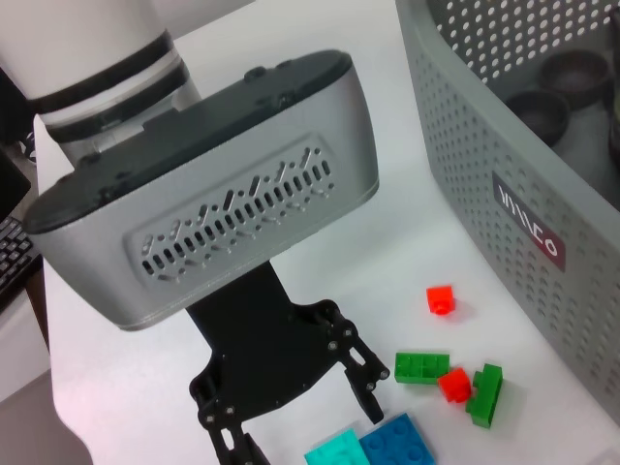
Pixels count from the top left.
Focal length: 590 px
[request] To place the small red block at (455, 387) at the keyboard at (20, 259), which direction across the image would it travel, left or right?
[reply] left
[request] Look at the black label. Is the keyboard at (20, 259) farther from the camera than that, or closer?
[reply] farther
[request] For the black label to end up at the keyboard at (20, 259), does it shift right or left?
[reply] left
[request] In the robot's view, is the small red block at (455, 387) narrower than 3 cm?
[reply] Yep.
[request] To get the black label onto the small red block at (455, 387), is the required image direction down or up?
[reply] down
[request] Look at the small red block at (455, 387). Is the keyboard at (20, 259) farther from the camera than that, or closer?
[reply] farther
